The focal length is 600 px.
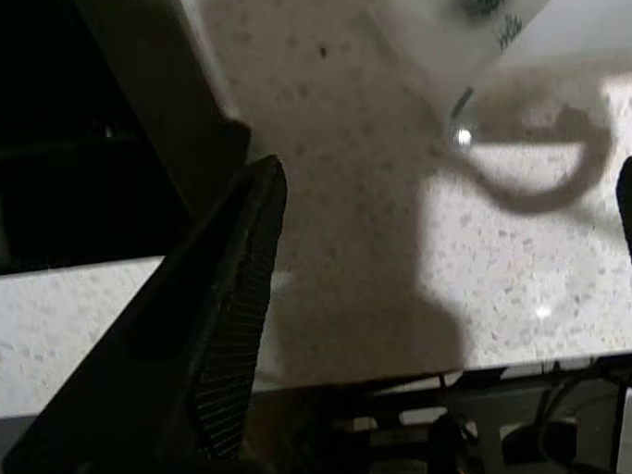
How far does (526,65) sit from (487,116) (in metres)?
0.017

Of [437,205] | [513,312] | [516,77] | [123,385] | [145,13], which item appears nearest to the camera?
[123,385]

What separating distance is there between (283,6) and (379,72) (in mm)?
29

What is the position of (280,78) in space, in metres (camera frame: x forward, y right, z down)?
(0.160, -0.009, -0.042)

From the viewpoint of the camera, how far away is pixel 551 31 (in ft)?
0.517

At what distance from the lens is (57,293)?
0.739ft

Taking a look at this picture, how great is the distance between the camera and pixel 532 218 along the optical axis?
186 millimetres

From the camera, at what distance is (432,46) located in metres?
0.149

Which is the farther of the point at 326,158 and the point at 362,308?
the point at 362,308

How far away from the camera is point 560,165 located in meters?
0.171

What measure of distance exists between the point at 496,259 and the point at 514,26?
8.0 cm

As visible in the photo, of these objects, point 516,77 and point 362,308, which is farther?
point 362,308

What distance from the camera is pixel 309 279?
0.212m

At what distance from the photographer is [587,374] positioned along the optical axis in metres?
0.361

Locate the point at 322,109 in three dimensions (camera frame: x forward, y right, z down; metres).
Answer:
(0.165, 0.002, -0.035)

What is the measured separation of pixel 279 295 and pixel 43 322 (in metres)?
0.089

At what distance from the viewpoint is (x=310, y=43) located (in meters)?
0.152

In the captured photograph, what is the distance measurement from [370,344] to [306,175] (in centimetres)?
8.5

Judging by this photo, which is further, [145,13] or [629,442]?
[629,442]

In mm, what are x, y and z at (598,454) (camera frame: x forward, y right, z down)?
(419, 206, 159)

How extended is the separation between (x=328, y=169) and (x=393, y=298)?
2.42 inches

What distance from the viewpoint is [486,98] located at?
0.158 m

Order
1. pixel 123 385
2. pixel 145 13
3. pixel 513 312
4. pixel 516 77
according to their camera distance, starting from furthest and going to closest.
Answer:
pixel 513 312, pixel 516 77, pixel 145 13, pixel 123 385
